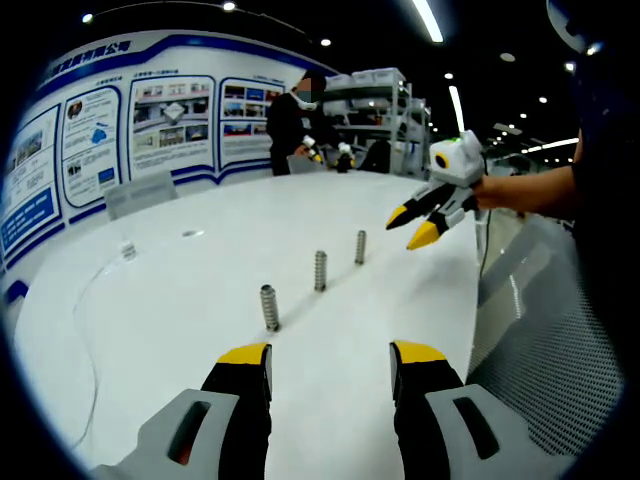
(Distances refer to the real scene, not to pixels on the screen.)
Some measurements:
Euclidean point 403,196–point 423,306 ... 74.8 cm.
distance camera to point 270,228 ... 49.4 cm.
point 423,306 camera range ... 26.1 cm.
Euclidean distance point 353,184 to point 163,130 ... 188.5 cm.
